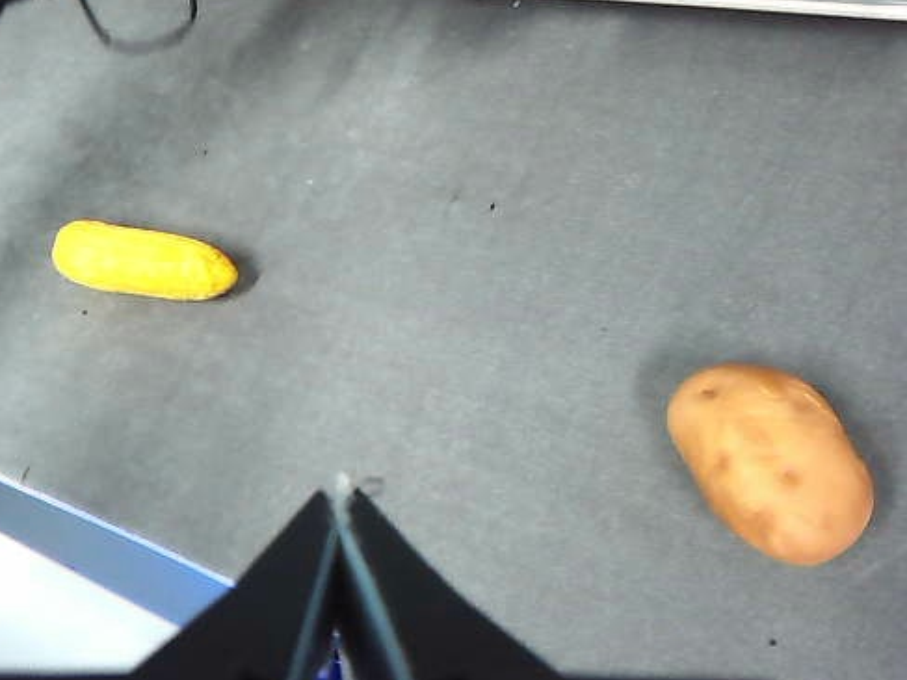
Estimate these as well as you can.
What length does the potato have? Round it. Roughly 0.09 meters.
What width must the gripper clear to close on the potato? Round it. Roughly 0.06 meters.
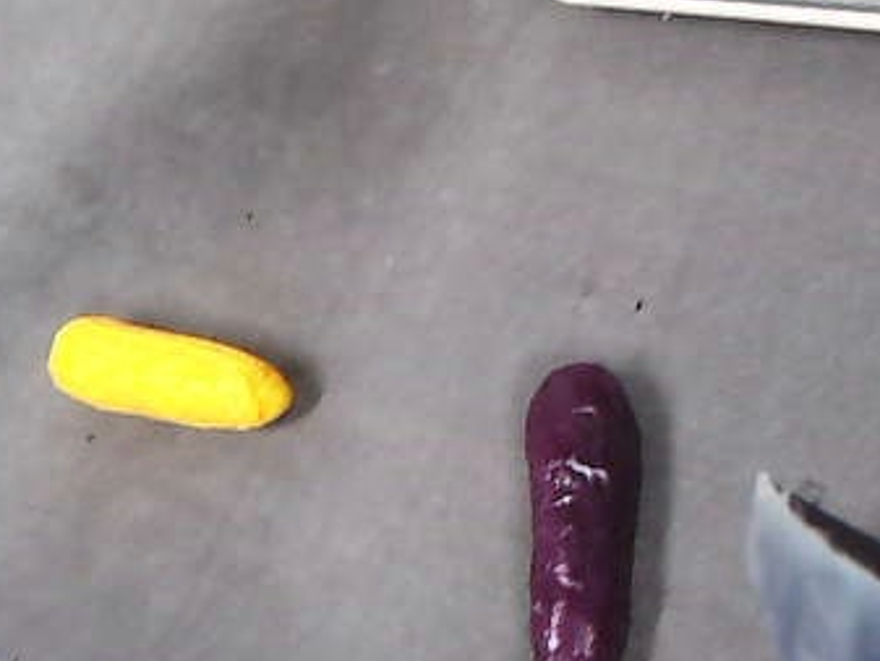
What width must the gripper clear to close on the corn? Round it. Roughly 0.04 meters.
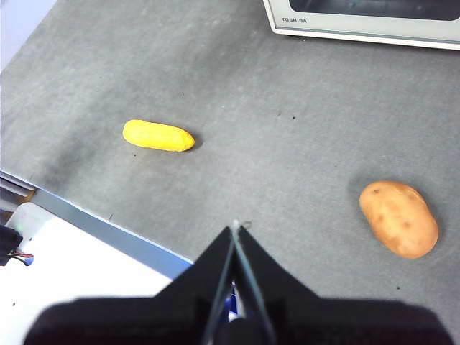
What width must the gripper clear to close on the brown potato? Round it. Roughly 0.06 meters.
